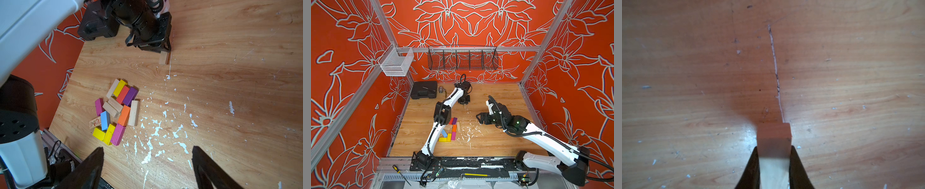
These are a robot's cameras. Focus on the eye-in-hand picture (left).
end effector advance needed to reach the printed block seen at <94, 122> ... 24.5 centimetres
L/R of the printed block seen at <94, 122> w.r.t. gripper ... left
